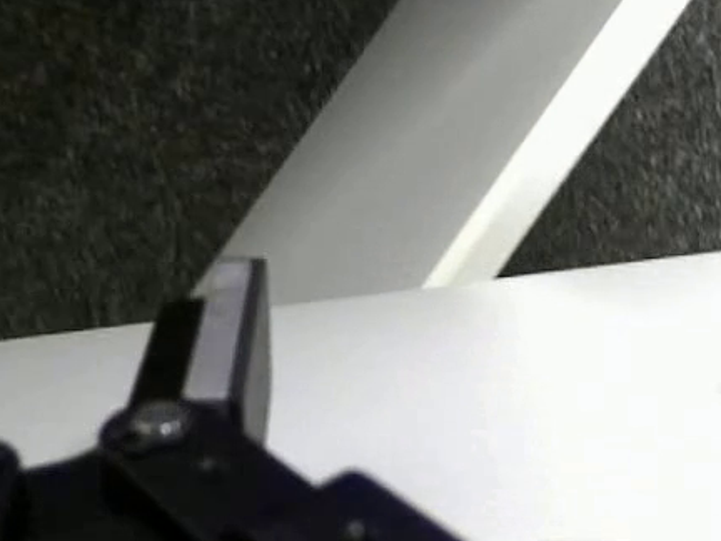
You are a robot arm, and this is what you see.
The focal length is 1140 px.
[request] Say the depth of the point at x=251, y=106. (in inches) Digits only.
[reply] 37.3
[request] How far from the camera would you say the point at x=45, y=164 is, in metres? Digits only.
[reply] 0.931
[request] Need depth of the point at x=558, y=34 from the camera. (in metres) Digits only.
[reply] 0.373
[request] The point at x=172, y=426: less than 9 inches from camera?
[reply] Yes.
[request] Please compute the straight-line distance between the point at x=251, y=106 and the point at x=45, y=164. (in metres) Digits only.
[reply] 0.175
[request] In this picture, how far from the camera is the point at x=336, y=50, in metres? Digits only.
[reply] 0.950
